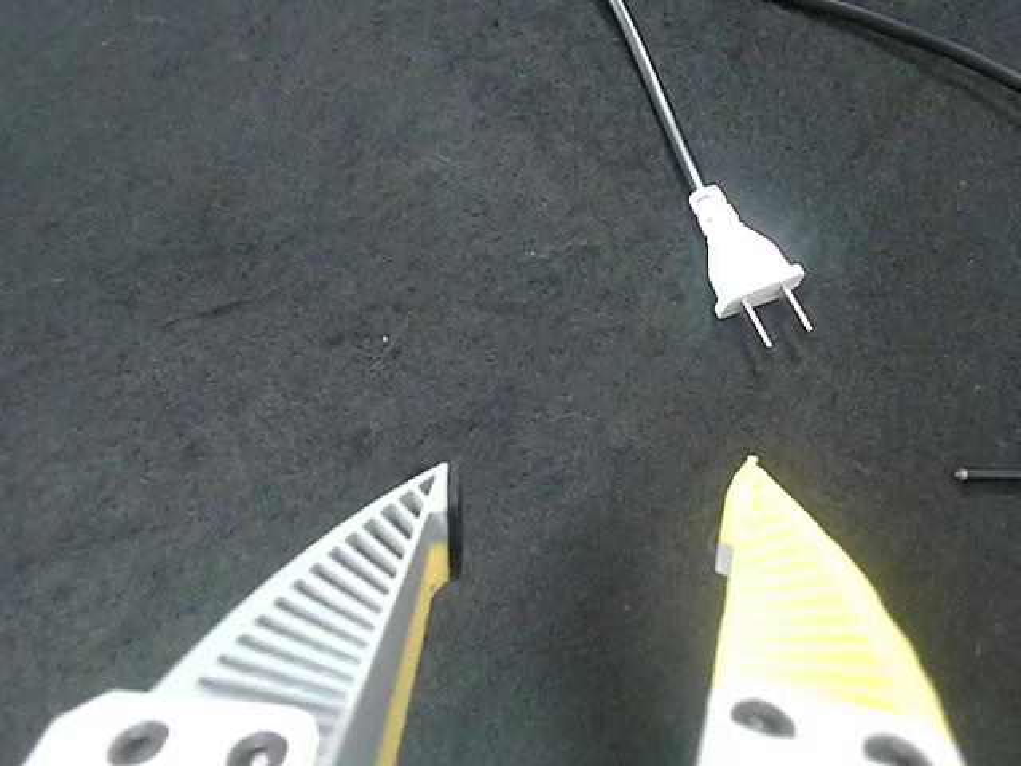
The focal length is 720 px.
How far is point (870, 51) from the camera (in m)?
0.240
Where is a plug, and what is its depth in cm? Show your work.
Position in the image: (753, 275)
Endpoints: (709, 273), (783, 256)
Size in the image = sqrt((783 - 709)^2 + (273 - 256)^2) = 76 px
Real size ≈ 2.0 cm
Distance from the camera = focal length * real size / size in the image = 720 * 2.0 / 76 = 18.9 cm
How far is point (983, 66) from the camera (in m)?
0.238
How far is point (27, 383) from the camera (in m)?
0.191
